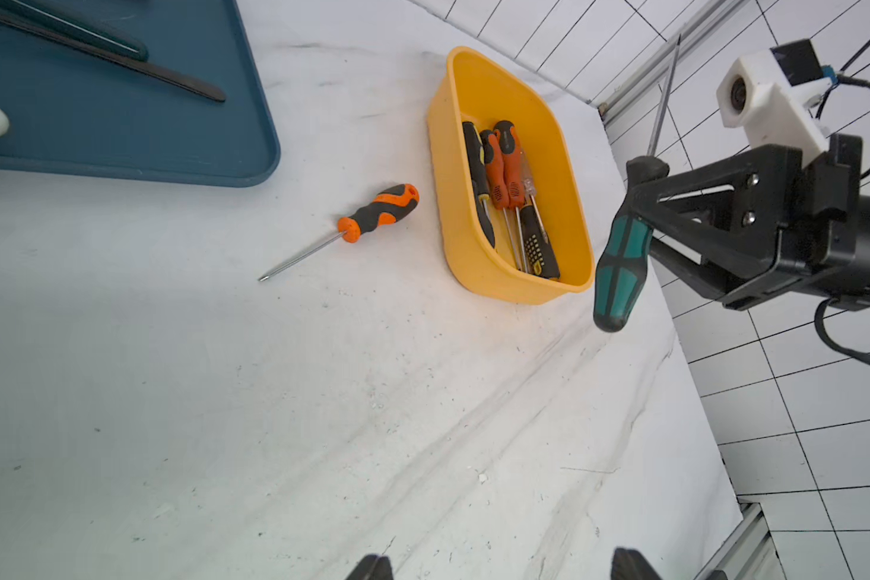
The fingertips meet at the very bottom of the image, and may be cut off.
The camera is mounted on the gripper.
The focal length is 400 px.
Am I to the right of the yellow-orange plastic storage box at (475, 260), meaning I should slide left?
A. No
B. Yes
B

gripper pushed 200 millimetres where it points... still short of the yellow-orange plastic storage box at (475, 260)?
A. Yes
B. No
A

